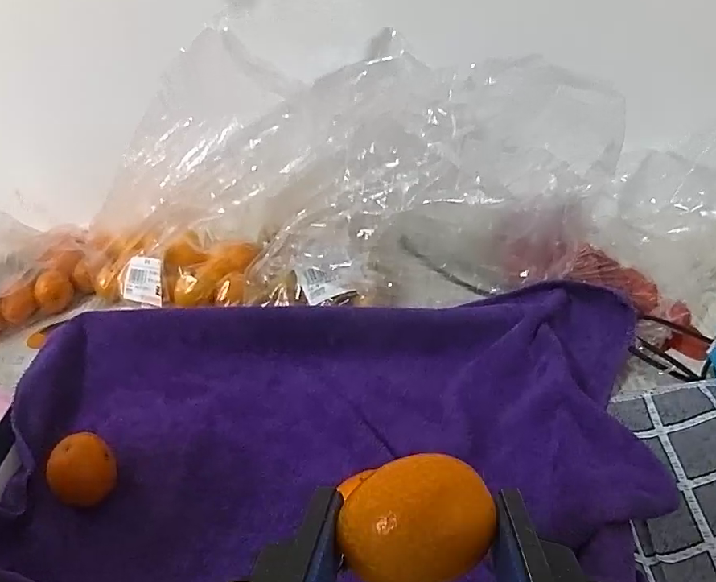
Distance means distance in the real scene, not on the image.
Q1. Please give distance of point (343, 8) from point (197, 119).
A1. roughly 14.5 cm

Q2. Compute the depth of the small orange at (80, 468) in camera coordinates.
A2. Looks like 21.2 cm.

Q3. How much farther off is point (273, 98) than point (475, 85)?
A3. Around 15.6 cm deeper.

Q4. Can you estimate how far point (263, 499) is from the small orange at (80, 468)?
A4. My estimate is 9.8 cm.

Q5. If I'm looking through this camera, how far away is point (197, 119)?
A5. Point (197, 119) sits about 35.3 cm away.

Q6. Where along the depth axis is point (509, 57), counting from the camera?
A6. Estimated at 36.5 cm.

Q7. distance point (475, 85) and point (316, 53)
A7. Around 23.1 cm, point to point.

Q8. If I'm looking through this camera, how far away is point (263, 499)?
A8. About 22.4 cm from the camera.

